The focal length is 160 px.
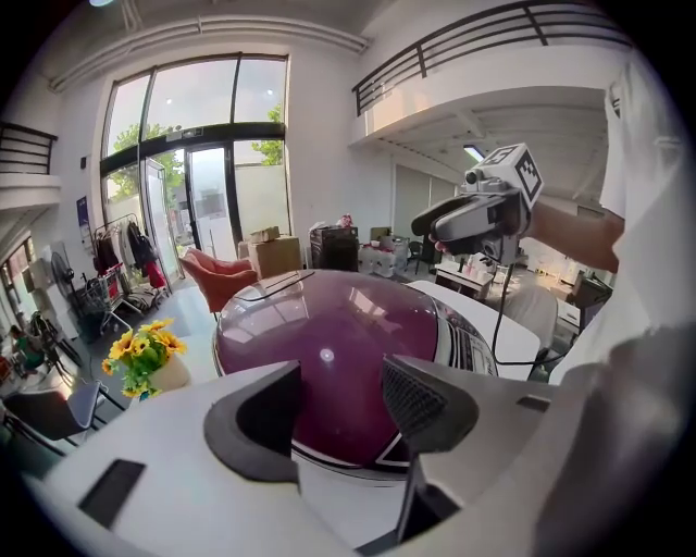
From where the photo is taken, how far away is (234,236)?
2.581m

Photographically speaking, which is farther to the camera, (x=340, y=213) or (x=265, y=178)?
(x=340, y=213)

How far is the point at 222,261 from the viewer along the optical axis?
1.723 metres

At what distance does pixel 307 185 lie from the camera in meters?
2.696

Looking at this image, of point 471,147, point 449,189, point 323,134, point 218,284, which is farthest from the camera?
point 449,189

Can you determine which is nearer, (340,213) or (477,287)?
(477,287)

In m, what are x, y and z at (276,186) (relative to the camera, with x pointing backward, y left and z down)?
(-2.635, 1.215, -1.691)

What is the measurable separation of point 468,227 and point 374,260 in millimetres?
2892

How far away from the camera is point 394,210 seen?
12.446ft

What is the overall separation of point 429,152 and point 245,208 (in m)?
4.404

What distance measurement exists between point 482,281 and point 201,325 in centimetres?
333.2

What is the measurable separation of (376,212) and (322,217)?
1.332m

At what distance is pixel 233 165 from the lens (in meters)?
2.126

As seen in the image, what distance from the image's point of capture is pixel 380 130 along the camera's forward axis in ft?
6.649

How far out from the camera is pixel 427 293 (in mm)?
690

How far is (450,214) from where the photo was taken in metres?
0.159

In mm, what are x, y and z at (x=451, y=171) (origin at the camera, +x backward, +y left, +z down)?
(-4355, -3651, -3653)
